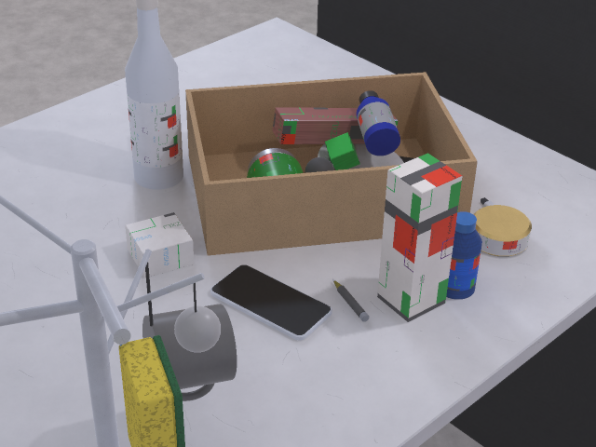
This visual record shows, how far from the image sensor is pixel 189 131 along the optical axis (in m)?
1.62

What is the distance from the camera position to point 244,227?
1.48m

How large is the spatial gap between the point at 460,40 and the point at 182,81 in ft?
1.68

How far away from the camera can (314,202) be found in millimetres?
1472

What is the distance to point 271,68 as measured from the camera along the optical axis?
1938 millimetres

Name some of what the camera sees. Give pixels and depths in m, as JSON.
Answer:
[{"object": "bottle", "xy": [464, 257], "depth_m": 1.385}]

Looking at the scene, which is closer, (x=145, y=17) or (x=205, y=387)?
(x=205, y=387)

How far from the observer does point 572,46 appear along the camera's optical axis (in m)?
1.78

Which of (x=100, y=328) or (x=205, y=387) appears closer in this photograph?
(x=100, y=328)

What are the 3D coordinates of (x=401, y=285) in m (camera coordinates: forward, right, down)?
(1.369, 0.133, 0.079)

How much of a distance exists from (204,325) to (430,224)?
1.424ft

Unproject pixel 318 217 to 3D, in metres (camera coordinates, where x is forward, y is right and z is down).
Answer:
(1.489, 0.029, -0.008)

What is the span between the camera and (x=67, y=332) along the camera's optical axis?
1360mm

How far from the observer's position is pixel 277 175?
1.44 meters

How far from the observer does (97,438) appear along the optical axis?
105.3cm

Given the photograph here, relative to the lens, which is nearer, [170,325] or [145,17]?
[170,325]

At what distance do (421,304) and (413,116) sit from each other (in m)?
0.44

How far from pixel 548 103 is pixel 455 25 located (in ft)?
0.75
